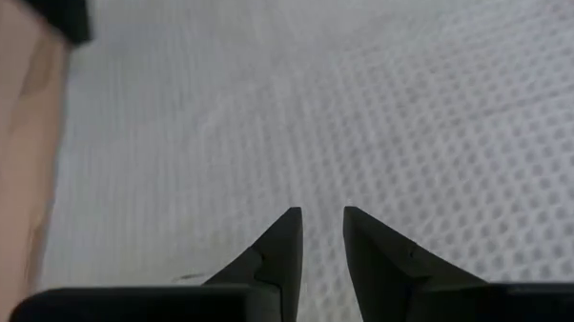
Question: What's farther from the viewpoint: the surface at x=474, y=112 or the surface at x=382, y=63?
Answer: surface at x=382, y=63

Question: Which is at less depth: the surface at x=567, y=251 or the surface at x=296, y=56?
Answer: surface at x=567, y=251

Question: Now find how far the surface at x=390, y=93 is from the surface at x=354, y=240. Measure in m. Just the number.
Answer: 0.109

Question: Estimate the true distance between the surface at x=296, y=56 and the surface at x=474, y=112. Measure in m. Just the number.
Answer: 0.110

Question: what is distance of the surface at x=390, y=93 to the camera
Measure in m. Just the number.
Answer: 0.171

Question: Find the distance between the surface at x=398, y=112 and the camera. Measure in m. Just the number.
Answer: 0.166

